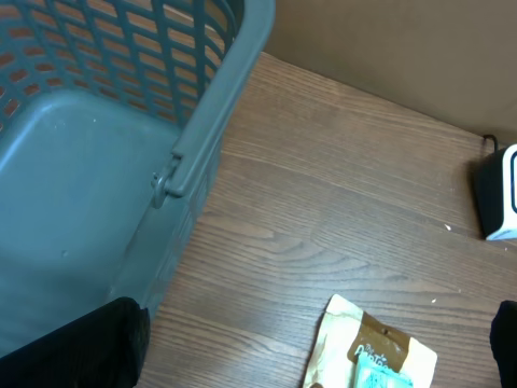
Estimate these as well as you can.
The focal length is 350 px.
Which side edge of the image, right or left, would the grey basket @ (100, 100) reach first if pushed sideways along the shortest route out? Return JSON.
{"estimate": "left"}

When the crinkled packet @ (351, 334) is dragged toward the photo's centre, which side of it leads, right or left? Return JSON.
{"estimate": "left"}

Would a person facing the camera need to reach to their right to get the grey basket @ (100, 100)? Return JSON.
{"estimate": "yes"}

